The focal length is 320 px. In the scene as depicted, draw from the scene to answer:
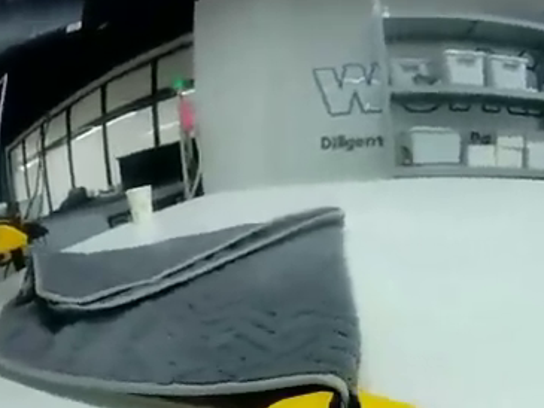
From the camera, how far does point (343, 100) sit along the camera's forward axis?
101.80 inches

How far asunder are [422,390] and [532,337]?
8.4 cm

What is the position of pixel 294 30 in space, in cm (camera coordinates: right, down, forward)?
(12.8, -160.3, 259.0)

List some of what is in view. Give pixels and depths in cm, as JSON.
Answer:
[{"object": "towel", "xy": [215, 303], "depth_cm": 21.3}]

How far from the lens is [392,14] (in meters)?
1.770

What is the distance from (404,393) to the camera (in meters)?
0.117

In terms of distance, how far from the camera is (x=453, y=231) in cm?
35.1

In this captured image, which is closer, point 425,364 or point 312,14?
point 425,364

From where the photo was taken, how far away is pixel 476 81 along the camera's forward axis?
65.11 inches

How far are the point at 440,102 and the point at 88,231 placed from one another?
9.644ft

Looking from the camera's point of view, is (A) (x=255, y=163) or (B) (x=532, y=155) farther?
(A) (x=255, y=163)

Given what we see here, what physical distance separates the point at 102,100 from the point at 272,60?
2.805 m

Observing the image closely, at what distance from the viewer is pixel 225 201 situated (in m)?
0.919

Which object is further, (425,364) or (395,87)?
(395,87)

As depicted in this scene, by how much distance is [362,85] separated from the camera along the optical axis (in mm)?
2511

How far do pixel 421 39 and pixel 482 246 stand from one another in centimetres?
261.5

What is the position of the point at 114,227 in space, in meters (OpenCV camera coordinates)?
(-1.169, 0.126, 2.111)

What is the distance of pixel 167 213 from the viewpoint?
32.96 inches
